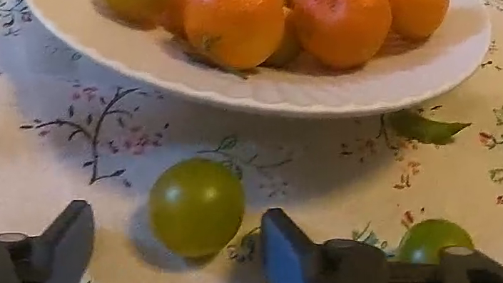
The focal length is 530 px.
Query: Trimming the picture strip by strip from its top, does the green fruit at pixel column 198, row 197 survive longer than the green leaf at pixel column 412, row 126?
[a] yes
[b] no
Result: [a]
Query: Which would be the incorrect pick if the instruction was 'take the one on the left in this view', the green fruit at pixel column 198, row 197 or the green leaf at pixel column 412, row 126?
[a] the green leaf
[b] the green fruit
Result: [a]
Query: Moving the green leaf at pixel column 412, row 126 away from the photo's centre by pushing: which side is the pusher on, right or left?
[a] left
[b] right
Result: [a]
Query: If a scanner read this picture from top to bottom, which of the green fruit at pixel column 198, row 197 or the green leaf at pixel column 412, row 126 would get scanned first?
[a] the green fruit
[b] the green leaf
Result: [b]
